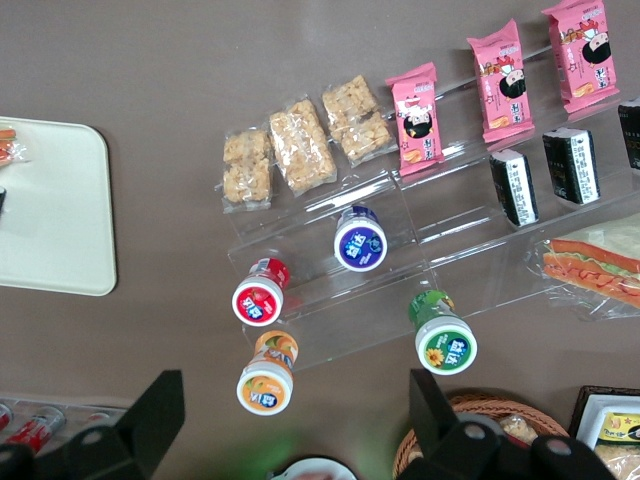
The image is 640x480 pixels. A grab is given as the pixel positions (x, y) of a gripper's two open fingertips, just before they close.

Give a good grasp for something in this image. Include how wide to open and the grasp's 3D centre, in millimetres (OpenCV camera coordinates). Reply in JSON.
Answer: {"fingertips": [[235, 363], [303, 383]], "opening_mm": 75, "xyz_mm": [-58, 142, 409]}

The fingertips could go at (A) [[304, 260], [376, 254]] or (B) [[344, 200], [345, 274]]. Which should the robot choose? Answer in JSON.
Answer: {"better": "B", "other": "finger_hits_object"}

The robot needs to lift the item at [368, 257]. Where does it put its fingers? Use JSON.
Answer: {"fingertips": [[326, 242], [393, 236]]}

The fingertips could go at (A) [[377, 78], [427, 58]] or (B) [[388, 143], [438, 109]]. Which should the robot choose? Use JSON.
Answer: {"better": "B", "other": "slips"}

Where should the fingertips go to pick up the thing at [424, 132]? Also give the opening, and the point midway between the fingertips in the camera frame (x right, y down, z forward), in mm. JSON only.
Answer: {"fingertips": [[387, 131], [440, 119]], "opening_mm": 67, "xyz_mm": [112, -145, 483]}

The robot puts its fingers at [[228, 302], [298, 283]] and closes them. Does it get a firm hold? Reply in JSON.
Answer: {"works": true}

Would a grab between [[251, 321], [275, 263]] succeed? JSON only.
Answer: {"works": false, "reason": "blocked"}

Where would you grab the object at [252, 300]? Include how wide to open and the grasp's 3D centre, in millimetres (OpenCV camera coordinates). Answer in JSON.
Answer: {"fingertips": [[230, 300], [296, 285]], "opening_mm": 82, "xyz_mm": [-72, 61, 450]}

